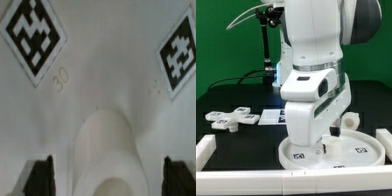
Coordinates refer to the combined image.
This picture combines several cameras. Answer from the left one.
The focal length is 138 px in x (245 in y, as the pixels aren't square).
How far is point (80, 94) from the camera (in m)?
0.087
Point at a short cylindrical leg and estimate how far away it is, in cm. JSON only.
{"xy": [108, 144], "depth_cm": 7.2}
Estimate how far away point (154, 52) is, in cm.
8.7
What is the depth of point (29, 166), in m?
0.074
